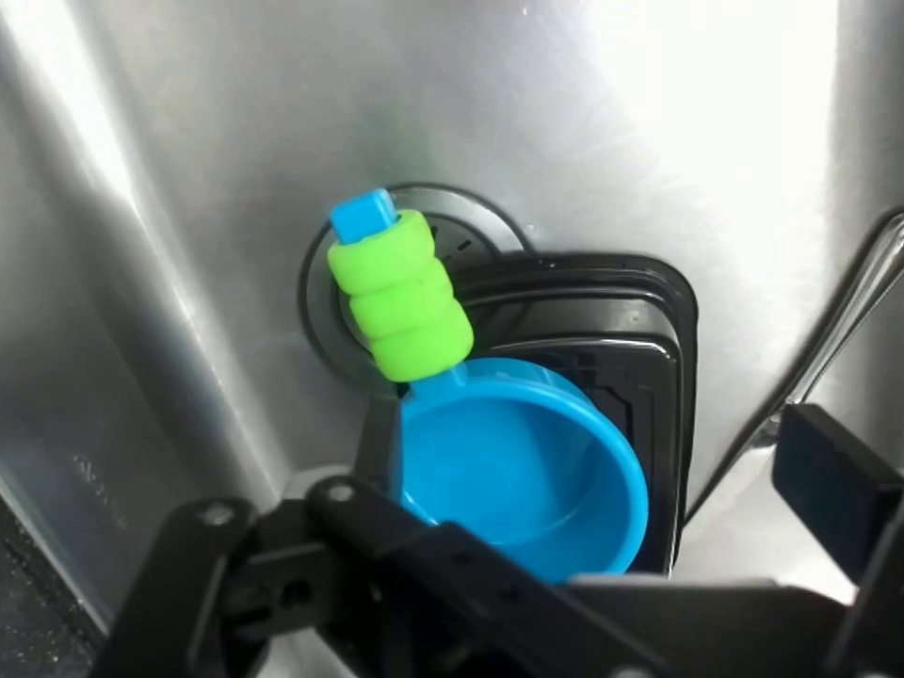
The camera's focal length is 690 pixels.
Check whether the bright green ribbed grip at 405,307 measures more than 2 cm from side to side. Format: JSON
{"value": true}

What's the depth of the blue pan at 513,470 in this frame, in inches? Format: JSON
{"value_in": 11.8}

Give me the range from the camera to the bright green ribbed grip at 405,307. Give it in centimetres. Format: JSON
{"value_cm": 22.6}

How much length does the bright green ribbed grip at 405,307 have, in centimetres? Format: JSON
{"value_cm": 5.2}

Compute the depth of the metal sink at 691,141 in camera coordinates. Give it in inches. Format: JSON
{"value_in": 11.8}

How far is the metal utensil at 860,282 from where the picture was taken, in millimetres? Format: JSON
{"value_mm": 326}

